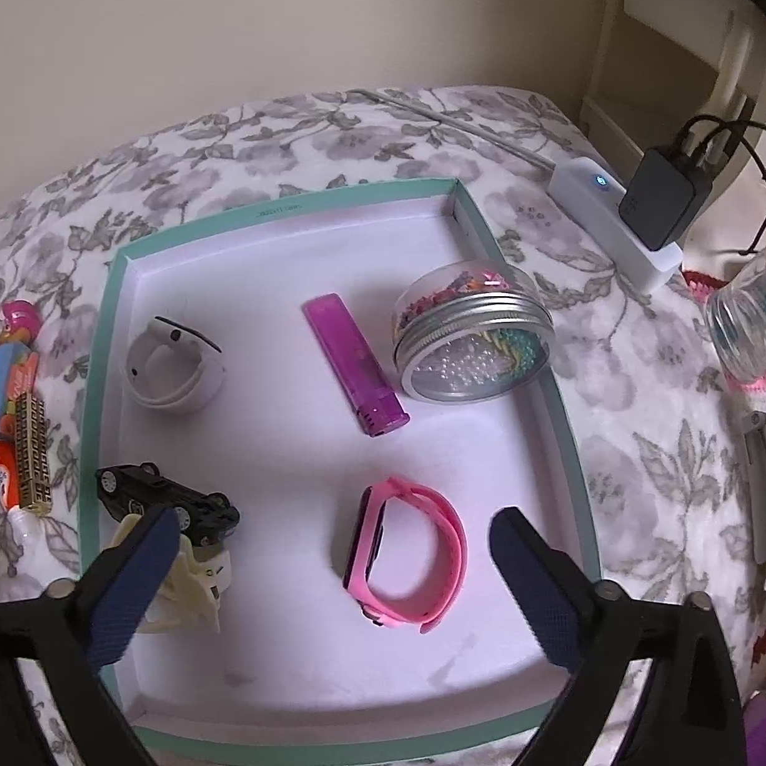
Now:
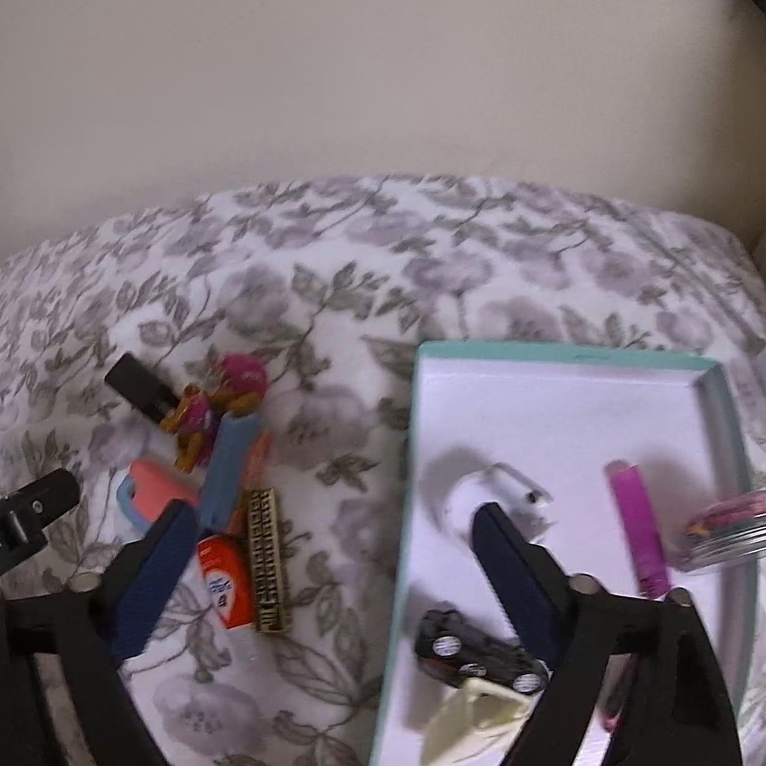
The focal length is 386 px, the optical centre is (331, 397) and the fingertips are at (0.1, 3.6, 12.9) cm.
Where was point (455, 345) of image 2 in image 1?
[146, 240]
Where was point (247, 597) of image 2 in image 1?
[15, 482]
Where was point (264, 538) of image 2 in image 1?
[22, 431]
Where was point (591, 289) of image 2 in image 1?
[319, 162]
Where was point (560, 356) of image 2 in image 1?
[244, 219]
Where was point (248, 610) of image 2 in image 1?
[16, 493]
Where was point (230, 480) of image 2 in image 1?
out of view
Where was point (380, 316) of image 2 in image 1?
[118, 242]
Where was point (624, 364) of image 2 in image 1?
[324, 208]
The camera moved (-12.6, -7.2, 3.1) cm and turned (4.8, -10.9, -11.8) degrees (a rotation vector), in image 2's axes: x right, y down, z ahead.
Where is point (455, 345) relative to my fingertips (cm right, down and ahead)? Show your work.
In image 1: (146, 240)
Lens distortion: too large to triangulate
Depth: about 21.1 cm
Right of the camera: about 7.1 cm
Down from the camera: about -3.0 cm
Offset = (right, down, depth) - fingertips = (7.1, -3.0, 21.1) - (0.1, 3.6, 12.9) = (7.0, -6.6, 8.2) cm
Would the fingertips close on that exact spot? no
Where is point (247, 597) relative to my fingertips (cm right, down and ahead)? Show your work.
In image 1: (15, 482)
Lens distortion: too large to triangulate
Depth: about 17.8 cm
Right of the camera: about -4.4 cm
Down from the camera: about 10.4 cm
Offset = (right, down, depth) - fingertips = (-4.4, 10.4, 17.8) - (0.1, 3.6, 12.9) = (-4.5, 6.8, 4.9) cm
Would the fingertips close on that exact spot? no
